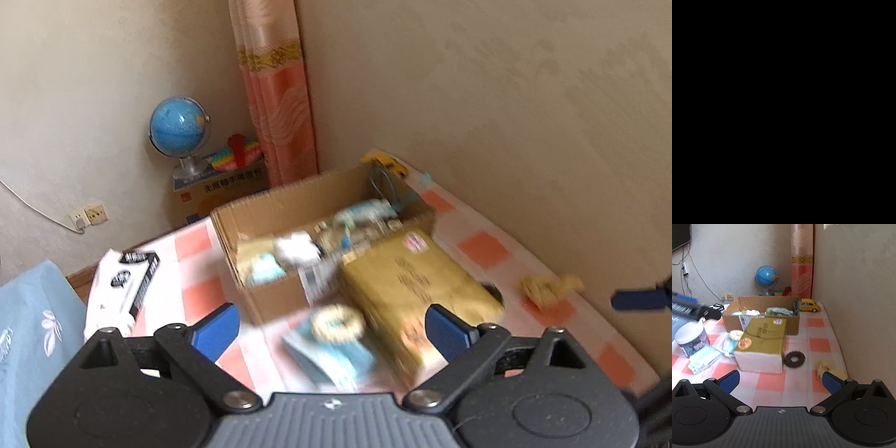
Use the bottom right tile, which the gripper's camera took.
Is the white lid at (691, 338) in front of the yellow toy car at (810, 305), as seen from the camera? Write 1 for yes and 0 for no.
1
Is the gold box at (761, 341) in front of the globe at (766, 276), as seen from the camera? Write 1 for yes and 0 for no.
1
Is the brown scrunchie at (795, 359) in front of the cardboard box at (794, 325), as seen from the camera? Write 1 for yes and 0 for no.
1
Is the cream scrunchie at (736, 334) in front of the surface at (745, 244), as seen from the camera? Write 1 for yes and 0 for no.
1
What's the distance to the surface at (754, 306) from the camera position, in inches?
Looks like 18.0 inches.
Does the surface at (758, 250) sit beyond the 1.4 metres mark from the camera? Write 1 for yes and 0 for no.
0
